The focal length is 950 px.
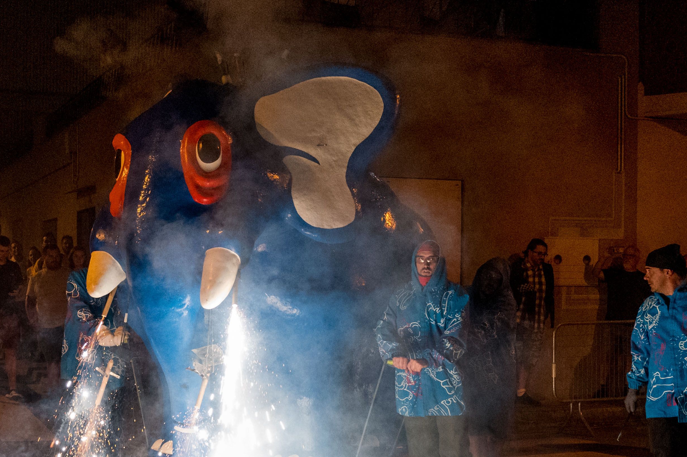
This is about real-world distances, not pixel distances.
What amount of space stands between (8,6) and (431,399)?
21.6 meters

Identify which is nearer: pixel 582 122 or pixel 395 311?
pixel 395 311

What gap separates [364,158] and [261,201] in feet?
1.96

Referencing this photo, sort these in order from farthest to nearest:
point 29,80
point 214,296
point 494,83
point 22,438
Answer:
point 29,80, point 494,83, point 22,438, point 214,296

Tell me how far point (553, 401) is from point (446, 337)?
591 cm

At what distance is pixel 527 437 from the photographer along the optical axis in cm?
965

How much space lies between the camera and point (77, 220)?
53.4 feet

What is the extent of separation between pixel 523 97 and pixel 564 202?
157 centimetres

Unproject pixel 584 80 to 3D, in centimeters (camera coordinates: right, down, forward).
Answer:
(324, -199, 1337)

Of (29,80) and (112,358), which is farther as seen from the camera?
(29,80)

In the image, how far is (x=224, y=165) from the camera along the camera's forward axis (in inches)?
173

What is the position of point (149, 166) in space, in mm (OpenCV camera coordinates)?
(-907, -290, 4430)

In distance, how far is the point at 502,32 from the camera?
1321 cm

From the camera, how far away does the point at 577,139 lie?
1333 centimetres

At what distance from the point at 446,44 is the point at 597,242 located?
139 inches

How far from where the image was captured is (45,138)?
19211 millimetres

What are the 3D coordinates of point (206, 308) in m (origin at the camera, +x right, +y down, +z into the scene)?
(-0.63, 0.37, 4.33)

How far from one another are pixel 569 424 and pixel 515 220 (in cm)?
330

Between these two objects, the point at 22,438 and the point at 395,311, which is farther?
the point at 22,438

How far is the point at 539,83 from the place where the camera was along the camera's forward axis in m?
13.2

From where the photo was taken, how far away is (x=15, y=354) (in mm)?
11139

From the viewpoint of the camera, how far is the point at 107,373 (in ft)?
18.8

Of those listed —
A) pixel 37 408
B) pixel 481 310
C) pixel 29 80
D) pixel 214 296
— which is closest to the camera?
pixel 214 296
